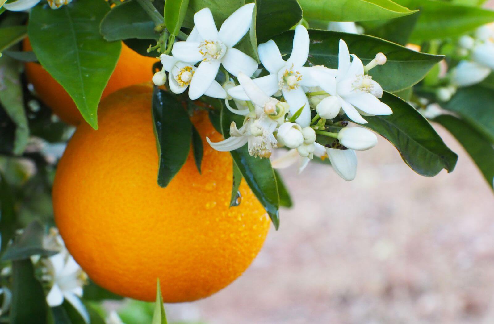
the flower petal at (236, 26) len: 1.6 centimeters
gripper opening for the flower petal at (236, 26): 0.8 centimeters
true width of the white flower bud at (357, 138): 0.7 centimeters
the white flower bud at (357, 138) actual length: 1.3 centimeters
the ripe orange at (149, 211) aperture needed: 8.2 centimeters
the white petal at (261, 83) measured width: 0.7 centimeters
